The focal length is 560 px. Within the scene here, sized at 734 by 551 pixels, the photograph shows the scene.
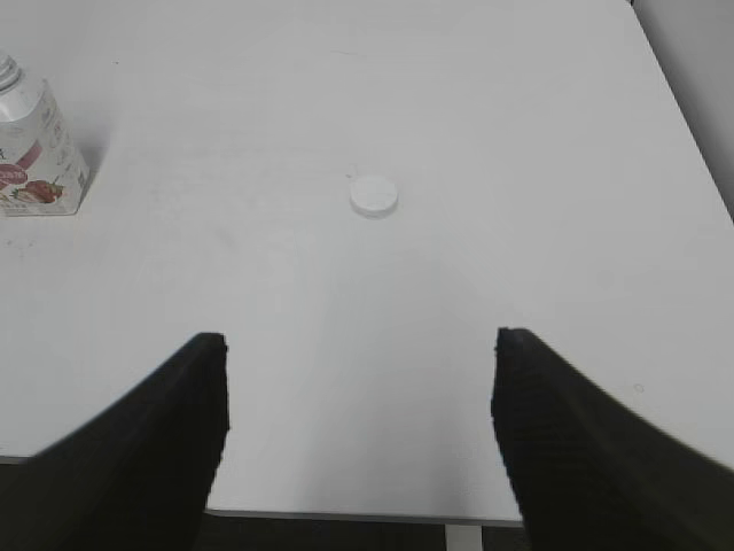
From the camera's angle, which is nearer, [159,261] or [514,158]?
[159,261]

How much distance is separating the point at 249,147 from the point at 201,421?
447mm

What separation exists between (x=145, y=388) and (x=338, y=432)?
0.914 ft

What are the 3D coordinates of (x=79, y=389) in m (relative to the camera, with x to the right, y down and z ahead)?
(-0.188, 0.087, 0.369)

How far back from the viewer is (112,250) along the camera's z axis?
44.2 cm

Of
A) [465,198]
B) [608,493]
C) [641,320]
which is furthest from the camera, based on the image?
[465,198]

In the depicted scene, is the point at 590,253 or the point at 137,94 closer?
the point at 590,253

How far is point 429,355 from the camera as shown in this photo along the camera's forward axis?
0.391 meters

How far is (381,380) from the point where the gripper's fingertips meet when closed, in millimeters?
264

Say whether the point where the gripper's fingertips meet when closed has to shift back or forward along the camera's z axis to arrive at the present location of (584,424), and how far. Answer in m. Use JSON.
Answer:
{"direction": "back", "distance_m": 0.039}

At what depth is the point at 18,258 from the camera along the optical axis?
433 mm

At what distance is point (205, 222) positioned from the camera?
464 millimetres

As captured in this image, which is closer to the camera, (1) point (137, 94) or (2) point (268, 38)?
(1) point (137, 94)

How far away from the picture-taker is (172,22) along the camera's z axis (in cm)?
64.8

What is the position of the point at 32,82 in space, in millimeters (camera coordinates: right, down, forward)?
(-229, -117, 385)

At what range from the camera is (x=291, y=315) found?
1.340ft

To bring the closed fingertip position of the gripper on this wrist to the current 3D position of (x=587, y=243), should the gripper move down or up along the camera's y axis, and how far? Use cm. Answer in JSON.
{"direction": "up", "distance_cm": 3.4}

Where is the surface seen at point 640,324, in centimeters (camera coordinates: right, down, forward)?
(19.7, 5.0, 41.2)

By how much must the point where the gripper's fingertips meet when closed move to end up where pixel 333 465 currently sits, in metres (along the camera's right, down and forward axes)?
(-0.021, 0.102, 0.222)

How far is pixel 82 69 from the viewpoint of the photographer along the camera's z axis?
23.10 inches

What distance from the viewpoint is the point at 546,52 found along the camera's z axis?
632 mm

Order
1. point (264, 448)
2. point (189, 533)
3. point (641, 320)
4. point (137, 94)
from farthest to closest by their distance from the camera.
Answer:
point (137, 94), point (641, 320), point (264, 448), point (189, 533)

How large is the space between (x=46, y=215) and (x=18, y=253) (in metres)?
0.038

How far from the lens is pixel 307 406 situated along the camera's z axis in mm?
365

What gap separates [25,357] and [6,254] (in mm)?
100

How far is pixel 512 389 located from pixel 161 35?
64.2 centimetres

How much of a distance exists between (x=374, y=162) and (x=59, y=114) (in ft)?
0.832
